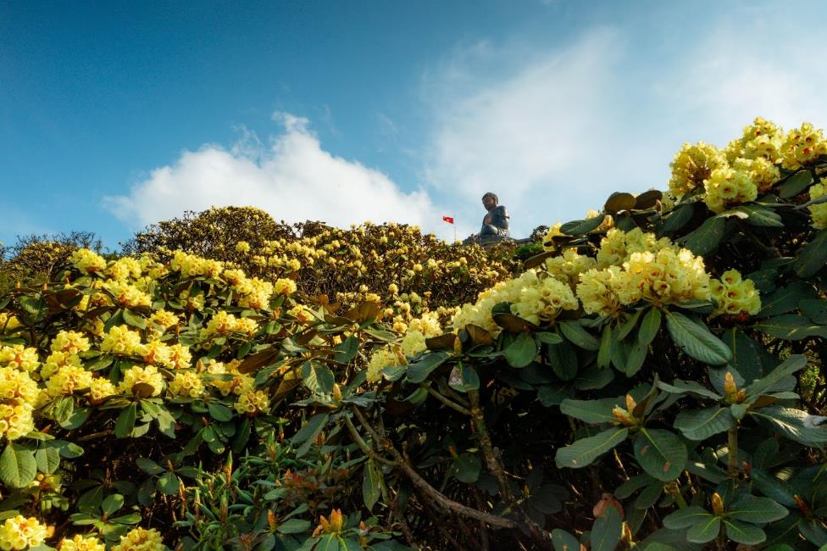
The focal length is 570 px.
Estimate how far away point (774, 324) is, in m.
1.015
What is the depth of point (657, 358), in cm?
113.9
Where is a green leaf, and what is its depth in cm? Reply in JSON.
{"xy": [589, 448], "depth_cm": 82.9}
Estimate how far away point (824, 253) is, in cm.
105.2
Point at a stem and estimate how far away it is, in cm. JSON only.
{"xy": [429, 487], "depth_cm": 105.3}
